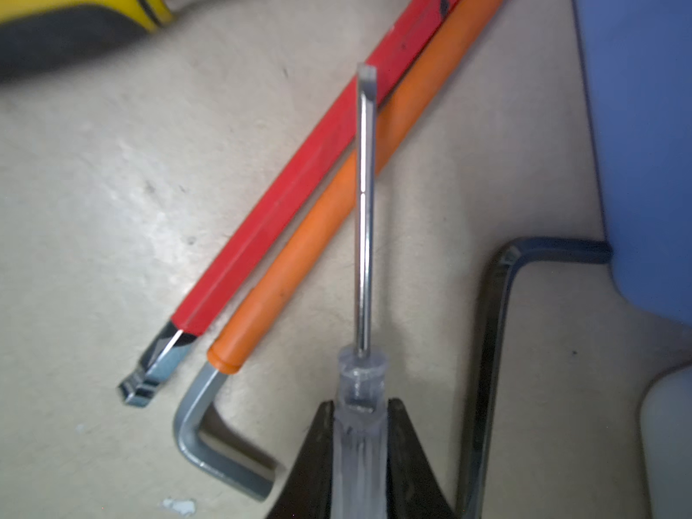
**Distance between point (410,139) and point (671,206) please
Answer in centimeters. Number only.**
7.7

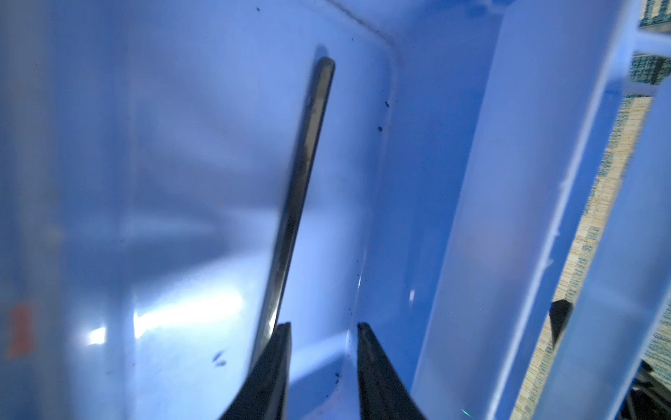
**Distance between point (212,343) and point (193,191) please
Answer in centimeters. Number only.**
7.2

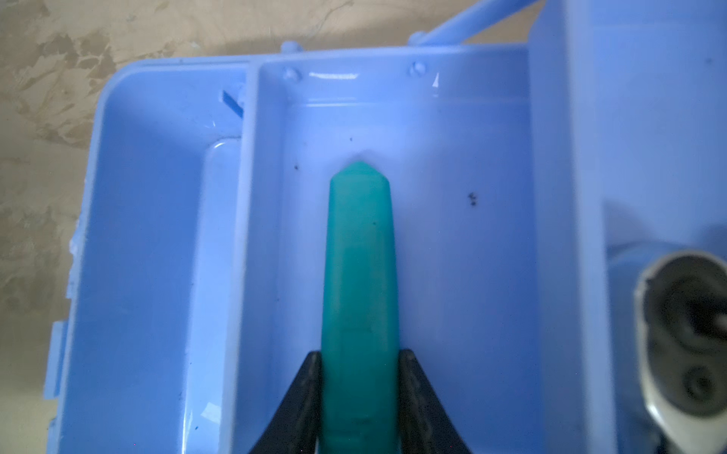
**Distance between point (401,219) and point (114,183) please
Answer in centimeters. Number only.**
14.5

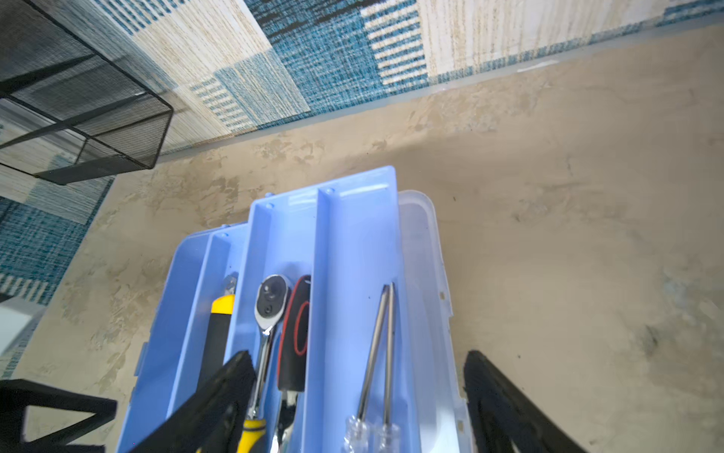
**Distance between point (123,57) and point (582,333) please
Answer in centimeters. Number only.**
70.0

